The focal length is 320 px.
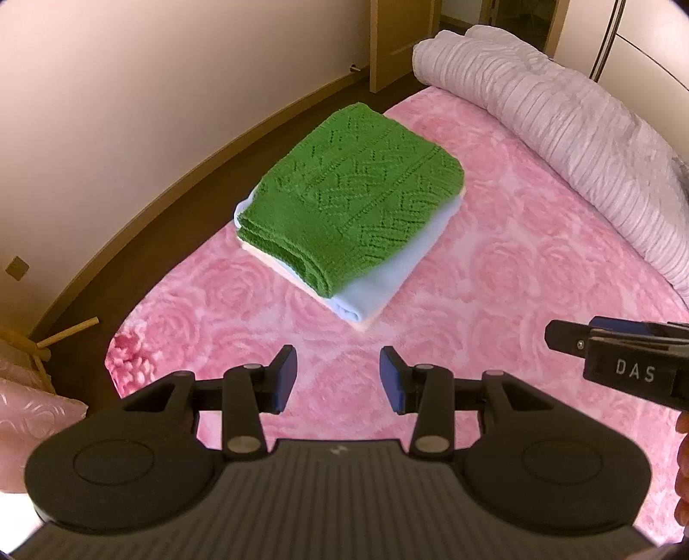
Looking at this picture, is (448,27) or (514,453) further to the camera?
(448,27)

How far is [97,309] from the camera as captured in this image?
3.539ft

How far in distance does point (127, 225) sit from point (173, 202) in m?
0.239

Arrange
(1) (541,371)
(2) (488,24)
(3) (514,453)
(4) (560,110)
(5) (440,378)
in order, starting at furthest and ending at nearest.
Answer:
(2) (488,24)
(4) (560,110)
(1) (541,371)
(5) (440,378)
(3) (514,453)

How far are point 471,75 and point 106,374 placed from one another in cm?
152.2

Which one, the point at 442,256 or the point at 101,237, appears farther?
the point at 101,237

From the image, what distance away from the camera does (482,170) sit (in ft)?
1.905

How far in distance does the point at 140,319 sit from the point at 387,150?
0.449 meters

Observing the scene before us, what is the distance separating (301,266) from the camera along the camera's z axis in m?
0.372

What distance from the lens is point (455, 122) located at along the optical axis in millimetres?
634

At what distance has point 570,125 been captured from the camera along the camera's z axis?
0.490m

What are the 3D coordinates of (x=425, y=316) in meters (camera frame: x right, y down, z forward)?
(0.124, 0.050, 0.452)

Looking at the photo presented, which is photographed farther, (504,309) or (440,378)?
(504,309)

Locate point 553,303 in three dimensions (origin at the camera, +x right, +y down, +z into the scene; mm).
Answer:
(365, 37, 460)

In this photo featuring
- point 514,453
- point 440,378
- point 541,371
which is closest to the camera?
point 514,453

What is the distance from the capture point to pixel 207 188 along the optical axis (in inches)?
51.85

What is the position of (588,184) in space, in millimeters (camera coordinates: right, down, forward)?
(523, -206, 505)

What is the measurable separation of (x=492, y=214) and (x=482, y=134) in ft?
0.759

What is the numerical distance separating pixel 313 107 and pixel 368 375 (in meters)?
1.564

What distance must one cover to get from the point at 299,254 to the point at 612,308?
1.889 ft

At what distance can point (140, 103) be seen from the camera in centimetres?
86.1

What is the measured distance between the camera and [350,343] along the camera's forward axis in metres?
0.431

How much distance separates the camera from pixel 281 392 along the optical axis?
3.93 inches
